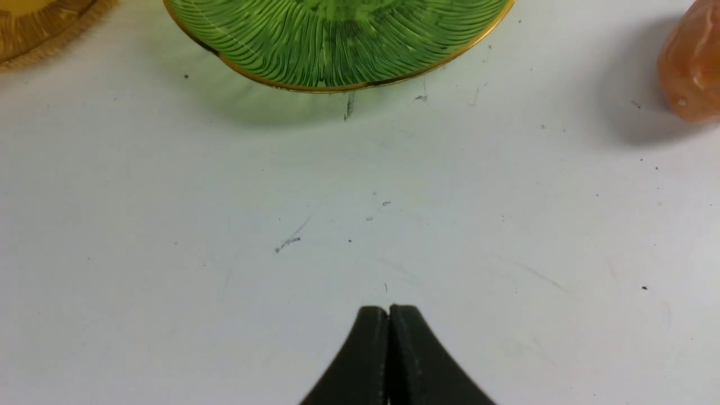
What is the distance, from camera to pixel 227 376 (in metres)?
0.300

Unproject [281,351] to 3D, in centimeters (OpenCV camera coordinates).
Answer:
(-5.2, 8.2, 29.8)

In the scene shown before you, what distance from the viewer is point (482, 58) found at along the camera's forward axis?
321 mm

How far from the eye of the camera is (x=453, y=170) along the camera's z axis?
12.09 inches

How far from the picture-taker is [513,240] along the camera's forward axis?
0.291 metres

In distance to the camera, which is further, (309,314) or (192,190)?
(192,190)

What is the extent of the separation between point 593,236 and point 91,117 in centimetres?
33.8

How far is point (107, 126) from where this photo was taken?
35.7 cm

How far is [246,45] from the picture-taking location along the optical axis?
33.5 centimetres

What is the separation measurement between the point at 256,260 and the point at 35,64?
0.237 meters

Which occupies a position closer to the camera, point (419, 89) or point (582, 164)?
point (582, 164)

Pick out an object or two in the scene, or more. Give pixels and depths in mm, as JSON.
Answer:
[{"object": "green plate", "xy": [337, 45], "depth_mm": 338}]

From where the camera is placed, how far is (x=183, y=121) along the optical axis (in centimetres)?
34.7

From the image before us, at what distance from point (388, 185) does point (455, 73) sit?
8.3cm

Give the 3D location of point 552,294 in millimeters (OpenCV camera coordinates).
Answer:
(99, 45, 281)

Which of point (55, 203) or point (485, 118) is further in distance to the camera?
point (55, 203)

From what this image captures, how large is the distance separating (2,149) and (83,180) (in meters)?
0.075

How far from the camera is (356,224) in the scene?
0.309 metres
